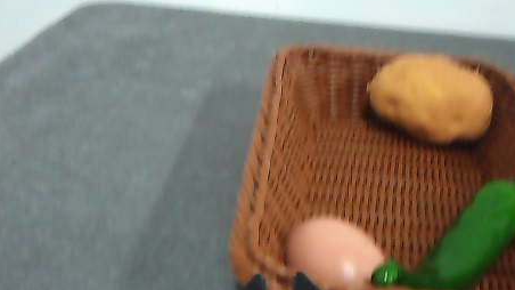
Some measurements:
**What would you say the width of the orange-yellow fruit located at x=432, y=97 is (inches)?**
roughly 3.6 inches

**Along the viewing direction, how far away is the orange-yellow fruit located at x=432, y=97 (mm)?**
roughly 377 millimeters

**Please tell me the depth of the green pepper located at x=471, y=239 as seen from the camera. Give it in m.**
roughly 0.273 meters

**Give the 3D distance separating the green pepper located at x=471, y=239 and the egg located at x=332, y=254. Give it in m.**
roughly 0.082 meters

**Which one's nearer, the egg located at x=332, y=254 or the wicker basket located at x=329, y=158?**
the egg

